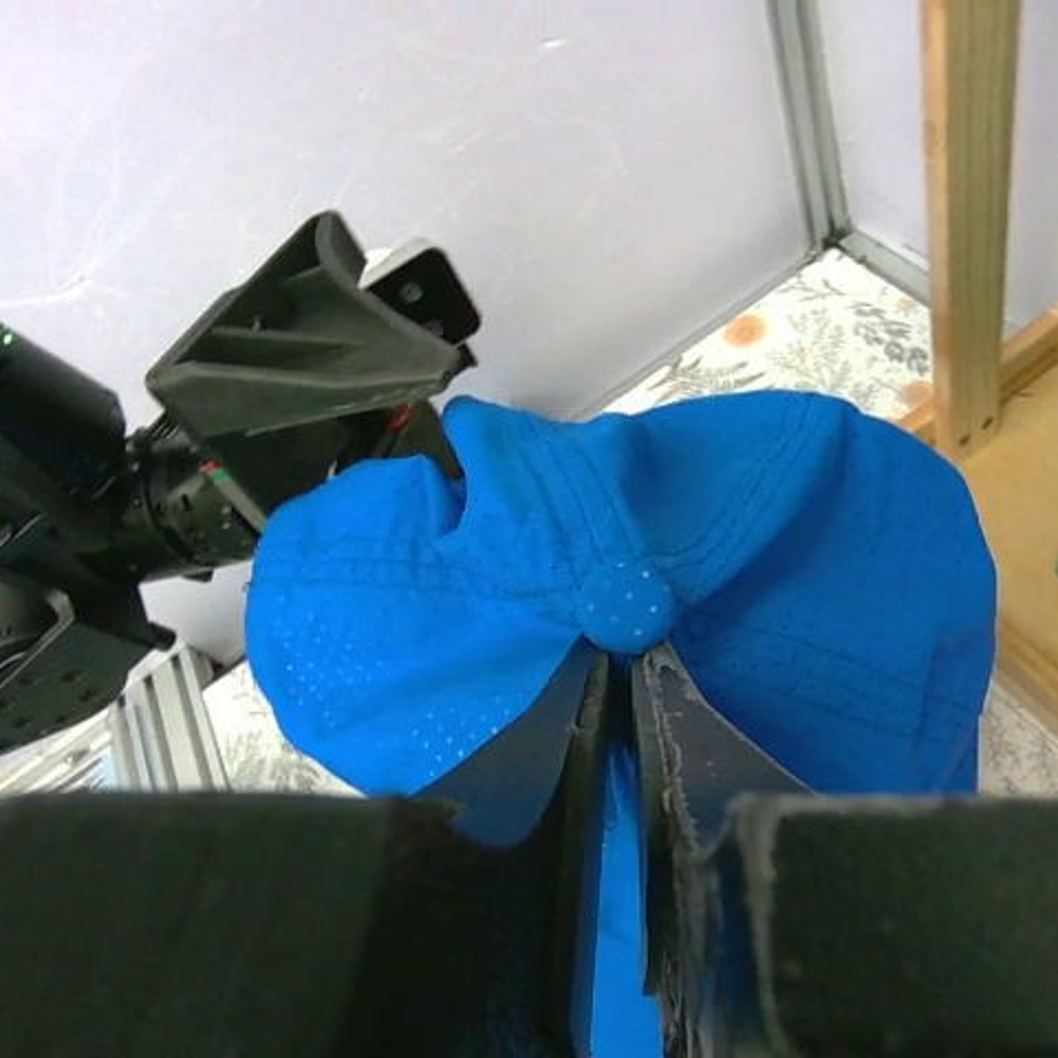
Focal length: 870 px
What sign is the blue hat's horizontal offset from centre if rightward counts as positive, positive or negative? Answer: positive
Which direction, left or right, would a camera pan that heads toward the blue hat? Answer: right
